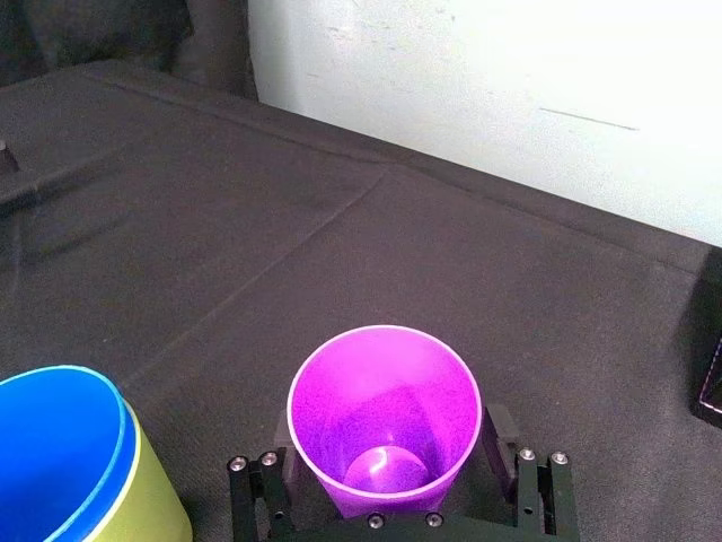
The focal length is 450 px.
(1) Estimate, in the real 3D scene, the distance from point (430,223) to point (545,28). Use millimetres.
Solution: around 365 mm
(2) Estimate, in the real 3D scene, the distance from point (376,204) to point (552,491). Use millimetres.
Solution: around 267 mm
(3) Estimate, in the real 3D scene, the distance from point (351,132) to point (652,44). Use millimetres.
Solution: around 344 mm
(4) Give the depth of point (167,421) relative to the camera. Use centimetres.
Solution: around 23.7 cm
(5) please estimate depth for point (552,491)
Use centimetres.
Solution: around 14.2 cm
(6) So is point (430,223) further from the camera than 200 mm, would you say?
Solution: yep
